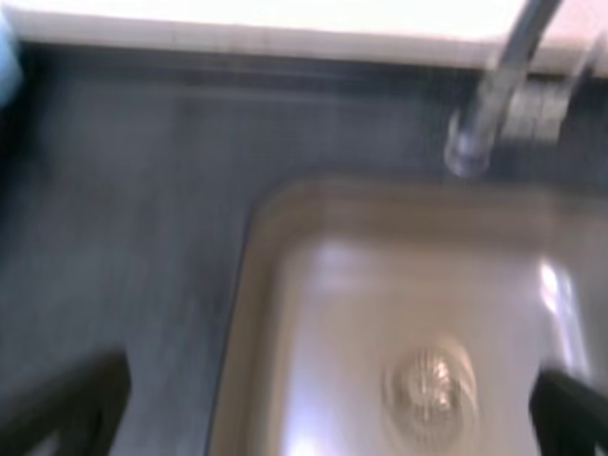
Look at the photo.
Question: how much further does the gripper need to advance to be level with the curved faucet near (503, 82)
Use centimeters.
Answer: About 30.1 centimeters

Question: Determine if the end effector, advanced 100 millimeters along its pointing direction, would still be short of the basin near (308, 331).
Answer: Yes

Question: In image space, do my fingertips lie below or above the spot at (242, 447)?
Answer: Above

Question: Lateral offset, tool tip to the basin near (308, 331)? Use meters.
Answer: Left: 0.023 meters

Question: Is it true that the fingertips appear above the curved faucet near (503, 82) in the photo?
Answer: No

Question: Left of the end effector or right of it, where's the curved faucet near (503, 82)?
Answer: Right

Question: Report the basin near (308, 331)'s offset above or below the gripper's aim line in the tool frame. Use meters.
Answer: Down: 0.173 meters

